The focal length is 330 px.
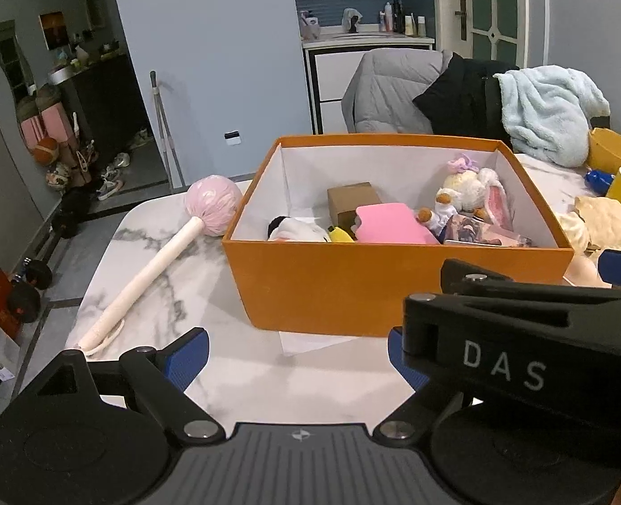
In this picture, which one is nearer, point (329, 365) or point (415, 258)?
point (415, 258)

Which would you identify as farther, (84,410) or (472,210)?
(472,210)

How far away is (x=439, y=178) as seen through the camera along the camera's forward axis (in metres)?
0.416

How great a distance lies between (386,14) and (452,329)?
2.477 metres

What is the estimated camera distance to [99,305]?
1.257 feet

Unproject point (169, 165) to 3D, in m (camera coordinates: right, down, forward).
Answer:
(-0.791, -0.488, 1.716)

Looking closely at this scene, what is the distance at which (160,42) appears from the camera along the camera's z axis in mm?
1378

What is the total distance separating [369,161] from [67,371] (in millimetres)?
403

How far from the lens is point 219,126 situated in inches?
69.44

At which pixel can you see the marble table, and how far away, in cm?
[157, 284], 40.3 cm

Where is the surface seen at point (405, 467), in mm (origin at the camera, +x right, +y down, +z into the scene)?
(17, 39, 50)

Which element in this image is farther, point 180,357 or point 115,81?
point 115,81

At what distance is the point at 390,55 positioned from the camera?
82.4 cm

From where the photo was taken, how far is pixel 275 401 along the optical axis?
0.905ft

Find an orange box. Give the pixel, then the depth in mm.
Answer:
(345,293), 277 mm

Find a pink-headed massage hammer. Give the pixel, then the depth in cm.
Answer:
(157, 262), 38.4 cm

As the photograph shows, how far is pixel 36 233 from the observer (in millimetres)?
1843

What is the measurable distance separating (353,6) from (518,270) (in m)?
2.331

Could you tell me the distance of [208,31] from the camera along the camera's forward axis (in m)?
1.393

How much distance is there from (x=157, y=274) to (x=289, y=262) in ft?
0.699
